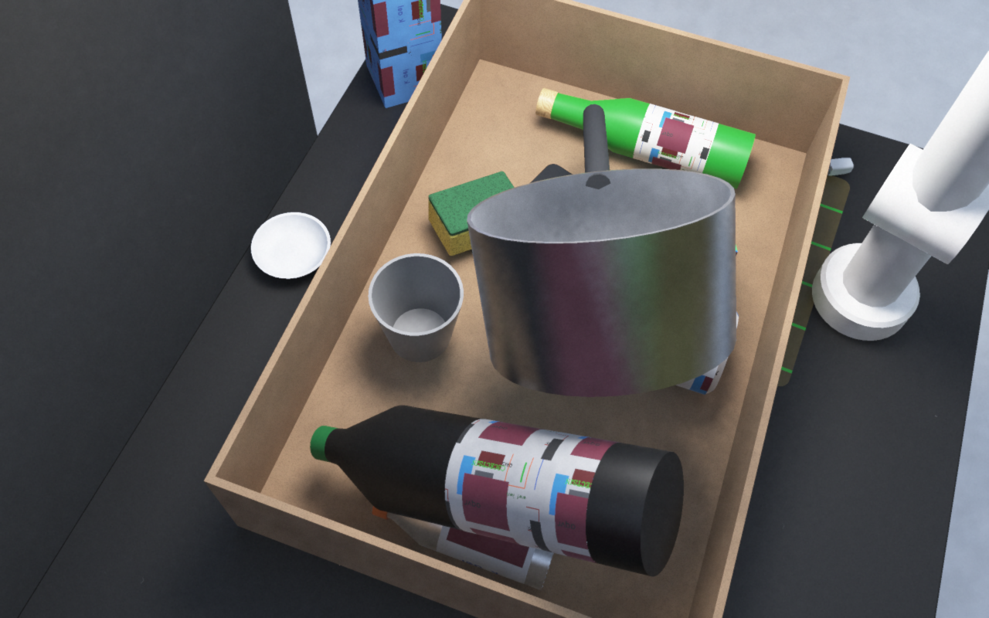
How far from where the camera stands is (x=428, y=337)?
0.840m

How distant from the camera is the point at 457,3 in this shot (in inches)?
83.74

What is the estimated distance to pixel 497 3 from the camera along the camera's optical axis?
1.019 m

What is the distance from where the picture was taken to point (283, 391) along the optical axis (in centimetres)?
81.2

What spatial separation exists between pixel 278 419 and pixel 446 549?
0.186m

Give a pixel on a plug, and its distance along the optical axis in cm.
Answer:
(840, 166), 102.1 cm

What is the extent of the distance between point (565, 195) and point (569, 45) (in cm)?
30.1

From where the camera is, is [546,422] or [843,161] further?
[843,161]

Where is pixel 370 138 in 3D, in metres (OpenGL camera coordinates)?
(-0.138, 0.189, -1.043)

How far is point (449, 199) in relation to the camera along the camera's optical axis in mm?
942

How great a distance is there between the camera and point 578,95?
107.7 cm

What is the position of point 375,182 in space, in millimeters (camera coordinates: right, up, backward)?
(-111, 118, -876)

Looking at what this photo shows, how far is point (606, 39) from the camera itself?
100.6cm

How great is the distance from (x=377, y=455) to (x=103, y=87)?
0.509 m

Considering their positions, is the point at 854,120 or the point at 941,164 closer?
the point at 941,164

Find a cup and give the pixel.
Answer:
(416, 304)

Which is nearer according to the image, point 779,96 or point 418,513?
point 418,513

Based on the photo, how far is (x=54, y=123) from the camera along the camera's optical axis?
35.61 inches

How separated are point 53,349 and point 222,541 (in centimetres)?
35.6
